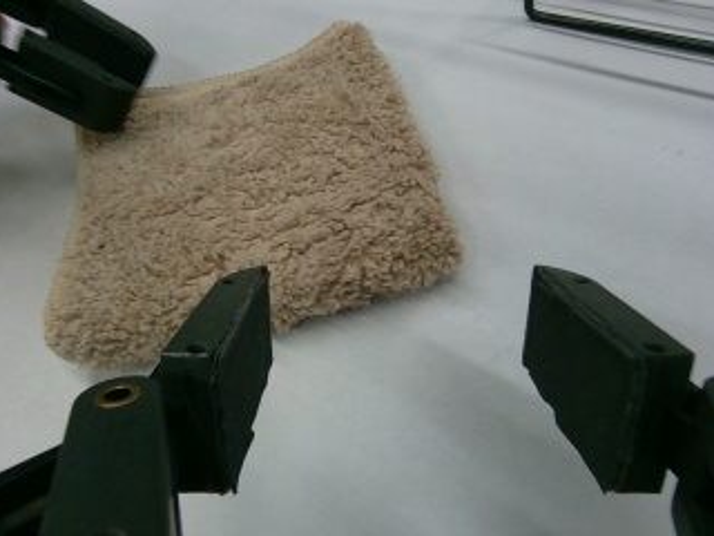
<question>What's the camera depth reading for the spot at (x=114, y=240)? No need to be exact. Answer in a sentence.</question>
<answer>Relative to the camera, the spot at (x=114, y=240) sits at a depth of 168 millimetres.</answer>
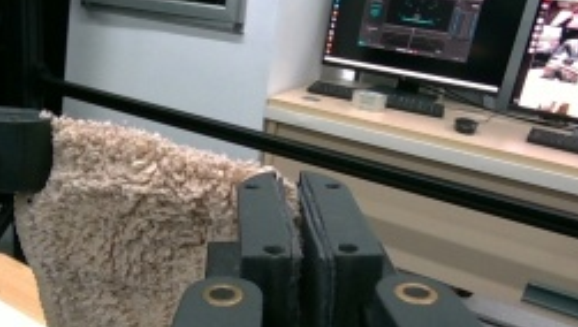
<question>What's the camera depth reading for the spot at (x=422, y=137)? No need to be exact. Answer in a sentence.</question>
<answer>Relative to the camera, the spot at (x=422, y=137) sits at a depth of 1384 millimetres.</answer>
